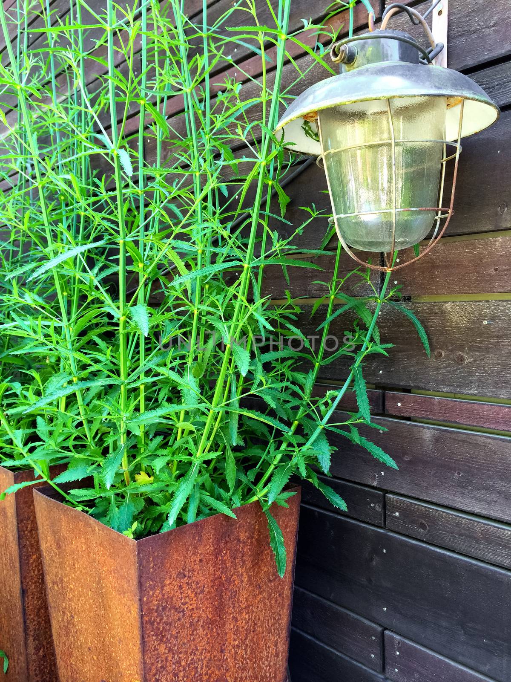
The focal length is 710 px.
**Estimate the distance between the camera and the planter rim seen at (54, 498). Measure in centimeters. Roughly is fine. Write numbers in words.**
one hundred sixteen centimetres

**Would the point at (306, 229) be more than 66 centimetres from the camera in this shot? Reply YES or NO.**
YES

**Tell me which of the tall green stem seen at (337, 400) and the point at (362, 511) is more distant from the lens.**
the point at (362, 511)

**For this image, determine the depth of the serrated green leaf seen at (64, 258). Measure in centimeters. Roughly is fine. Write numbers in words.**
ninety-one centimetres

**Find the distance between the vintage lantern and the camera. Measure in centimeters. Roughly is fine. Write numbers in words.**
ninety centimetres

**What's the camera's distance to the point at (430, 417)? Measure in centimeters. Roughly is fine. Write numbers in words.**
one hundred twelve centimetres

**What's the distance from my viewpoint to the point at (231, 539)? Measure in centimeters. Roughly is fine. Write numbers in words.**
one hundred four centimetres

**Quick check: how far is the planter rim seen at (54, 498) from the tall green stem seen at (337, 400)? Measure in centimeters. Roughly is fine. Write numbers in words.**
fifty centimetres

